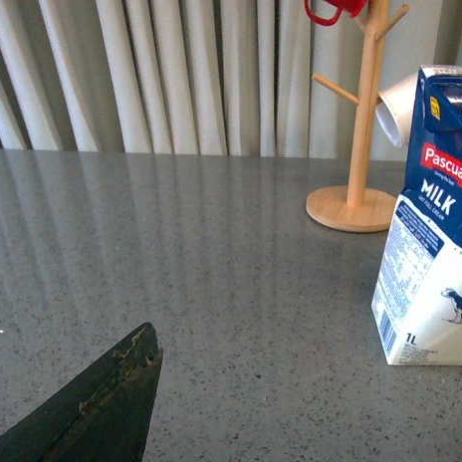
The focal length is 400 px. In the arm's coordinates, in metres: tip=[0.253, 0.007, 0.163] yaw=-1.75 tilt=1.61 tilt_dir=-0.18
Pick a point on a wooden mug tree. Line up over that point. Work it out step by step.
Wooden mug tree: pixel (353, 208)
Spot straight below the gripper: below the image
Offset right in the image ~ 0.091 m
Offset up in the image ~ 0.397 m
Image right, in the arm's axes = (cos(yaw), sin(yaw)) = (cos(-1.75), sin(-1.75)) = (-0.178, -0.984)
Image up, in the arm's axes = (-sin(yaw), cos(yaw)) = (0.984, -0.178)
Move = offset right * image right + offset up * image up = 0.091 * (-0.178, -0.984) + 0.397 * (0.984, -0.178) = (0.374, -0.160) m
New position = tip + move = (0.253, 0.007) + (0.374, -0.160) = (0.627, -0.153) m
Length of the move = sqrt(0.374**2 + (-0.160)**2) = 0.407 m
Already lined up (within 0.02 m)? 0.407 >= 0.02, so no
